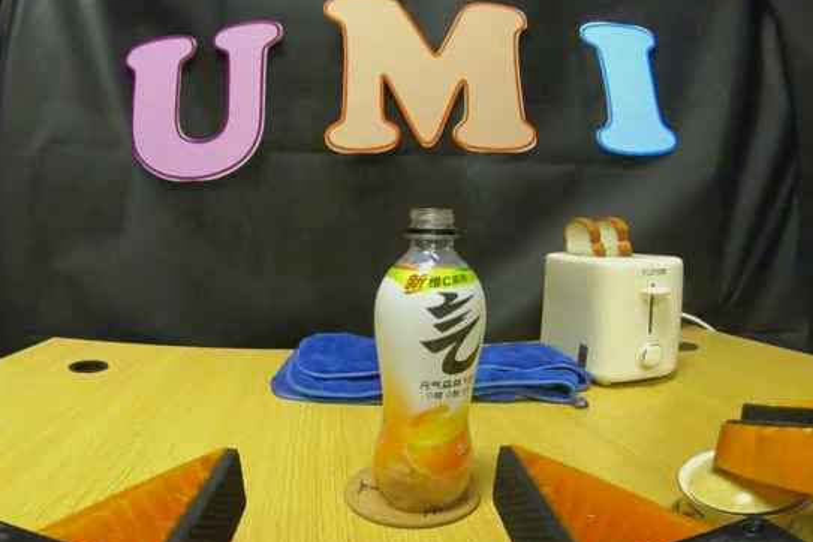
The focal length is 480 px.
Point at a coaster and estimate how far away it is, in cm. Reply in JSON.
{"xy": [367, 503], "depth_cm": 26.0}
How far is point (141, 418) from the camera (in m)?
0.385
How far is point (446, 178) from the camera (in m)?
0.735
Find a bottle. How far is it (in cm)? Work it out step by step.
Pixel: (427, 316)
Edge pixels: (377, 359), (476, 360)
Size in the image = sqrt((476 - 377)**2 + (360 - 359)**2) = 99 px
Physical size ~ 5.2 cm
Distance from the camera = focal length * physical size / size in the image = 480 * 5.2 / 99 = 25.2 cm
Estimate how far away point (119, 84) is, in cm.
71.0
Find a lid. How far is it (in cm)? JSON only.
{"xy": [707, 476], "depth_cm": 18.9}
